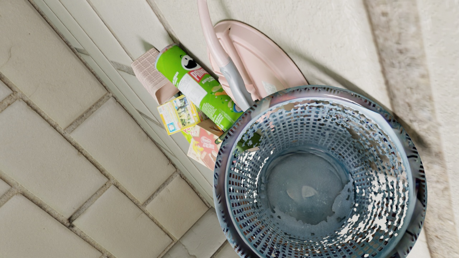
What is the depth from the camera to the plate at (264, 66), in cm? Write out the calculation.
Opposite edges: (217, 22), (272, 94)
Physical size across the view ≈ 14.6 cm
Size in the image = sqrt((272 - 217)^2 + (94 - 22)^2) = 91 px
Focal length ≈ 330 px
Depth = focal length * physical size / size in the image = 330 * 14.6 / 91 = 52.9 cm
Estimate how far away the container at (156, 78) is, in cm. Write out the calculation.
Opposite edges: (142, 54), (166, 101)
Physical size across the view ≈ 13.9 cm
Size in the image = sqrt((166 - 142)^2 + (101 - 54)^2) = 53 px
Depth = focal length * physical size / size in the image = 330 * 13.9 / 53 = 86.5 cm
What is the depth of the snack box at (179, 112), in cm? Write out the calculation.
Opposite edges: (165, 128), (202, 112)
Physical size across the view ≈ 11.1 cm
Size in the image = sqrt((202 - 165)^2 + (128 - 112)^2) = 40 px
Depth = focal length * physical size / size in the image = 330 * 11.1 / 40 = 91.6 cm
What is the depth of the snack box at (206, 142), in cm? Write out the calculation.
Opposite edges: (210, 120), (198, 162)
Physical size across the view ≈ 11.2 cm
Size in the image = sqrt((210 - 198)^2 + (162 - 120)^2) = 44 px
Depth = focal length * physical size / size in the image = 330 * 11.2 / 44 = 84.0 cm
